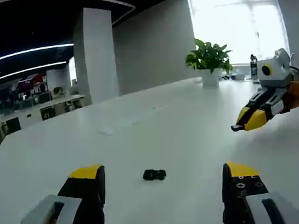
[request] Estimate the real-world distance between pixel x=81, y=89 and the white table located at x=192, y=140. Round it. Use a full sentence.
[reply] From pixel x=81, y=89 to the white table located at x=192, y=140 it is 298 cm.
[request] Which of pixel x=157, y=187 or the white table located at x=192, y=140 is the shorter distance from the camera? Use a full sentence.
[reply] When pixel x=157, y=187 and the white table located at x=192, y=140 are compared by distance to the camera, the closer is pixel x=157, y=187.
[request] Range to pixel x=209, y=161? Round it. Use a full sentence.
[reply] The distance between the lens and pixel x=209, y=161 is 20 cm.
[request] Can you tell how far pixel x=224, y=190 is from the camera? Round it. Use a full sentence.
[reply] From where the picture was taken, pixel x=224, y=190 is about 8 cm away.
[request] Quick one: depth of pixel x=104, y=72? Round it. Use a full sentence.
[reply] From where the picture was taken, pixel x=104, y=72 is about 276 cm away.
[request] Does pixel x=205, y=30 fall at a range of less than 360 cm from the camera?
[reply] Yes.
